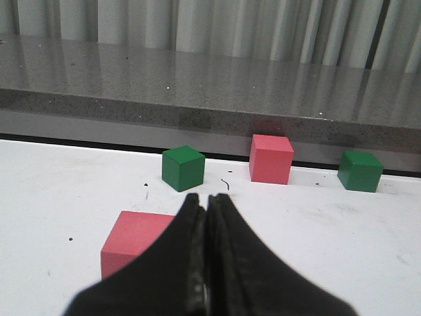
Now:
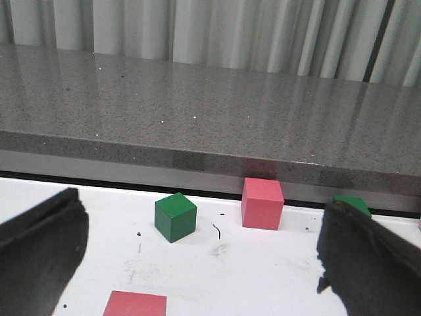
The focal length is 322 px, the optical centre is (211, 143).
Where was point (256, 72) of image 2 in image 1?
[259, 59]
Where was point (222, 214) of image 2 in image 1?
[230, 171]
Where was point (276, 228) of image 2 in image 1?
[286, 182]
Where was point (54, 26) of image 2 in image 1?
[59, 17]
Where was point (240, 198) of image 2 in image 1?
[247, 159]
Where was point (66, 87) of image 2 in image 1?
[71, 63]
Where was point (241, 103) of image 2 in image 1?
[246, 78]
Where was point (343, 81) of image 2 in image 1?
[345, 68]
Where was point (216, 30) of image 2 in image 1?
[219, 19]
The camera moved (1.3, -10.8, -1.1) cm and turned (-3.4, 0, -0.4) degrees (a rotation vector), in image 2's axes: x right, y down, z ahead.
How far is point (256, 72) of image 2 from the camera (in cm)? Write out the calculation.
Same point in image 1: (259, 59)
Lens distortion: small
Without the rotation = (259, 59) rotated by (3.4, 0, 0.4) degrees = (261, 39)
Parallax in y = 39 - 72 = -33 px
Pixels from centre = 39 - 143 = -104 px
Depth = (focal length * move down - pixels from centre * move ahead) / parallax = (322 * (-10.8) - (-104) * (-1.1)) / (-33) = (-3477.6 - 114.4) / (-33) = -3592 / (-33) = 108.8 cm
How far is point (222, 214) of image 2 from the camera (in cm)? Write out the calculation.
Same point in image 1: (230, 171)
Lens distortion: small
Without the rotation = (230, 171) rotated by (3.4, 0, 0.4) degrees = (230, 152)
Parallax in y = 152 - 214 = -62 px
Pixels from centre = 152 - 143 = 9 px
Depth = (focal length * move down - pixels from centre * move ahead) / parallax = (322 * (-10.8) - 9 * (-1.1)) / (-62) = (-3477.6 - (-9.9)) / (-62) = -3467.7 / (-62) = 55.9 cm
